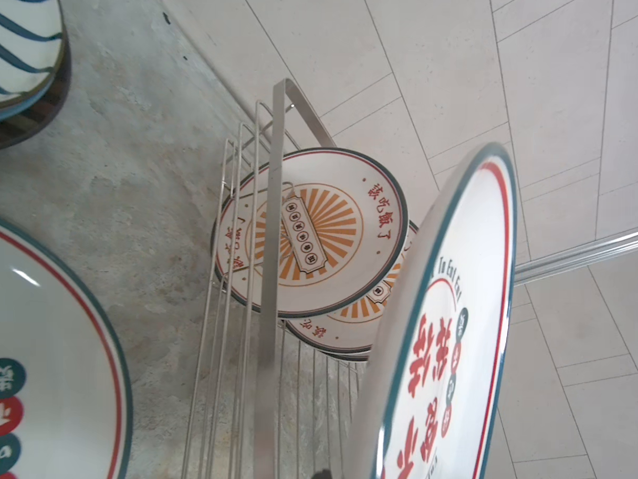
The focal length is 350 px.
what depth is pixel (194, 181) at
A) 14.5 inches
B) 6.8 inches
A

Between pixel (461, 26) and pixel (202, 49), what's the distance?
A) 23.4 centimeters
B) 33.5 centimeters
B

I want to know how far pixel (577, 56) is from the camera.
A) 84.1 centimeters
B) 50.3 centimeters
B

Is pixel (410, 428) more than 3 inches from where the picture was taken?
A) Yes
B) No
A

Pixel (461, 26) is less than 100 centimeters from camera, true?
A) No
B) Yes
B

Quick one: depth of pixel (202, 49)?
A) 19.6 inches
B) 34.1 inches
A

